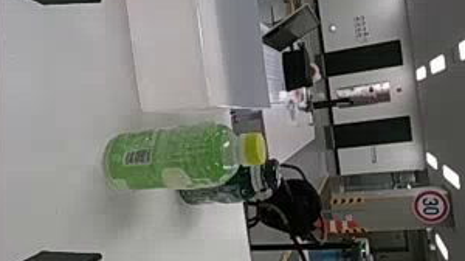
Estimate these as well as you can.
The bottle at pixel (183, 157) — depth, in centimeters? 30.0 cm
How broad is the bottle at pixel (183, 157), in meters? 0.058 m
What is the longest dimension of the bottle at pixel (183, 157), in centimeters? 15.4 cm
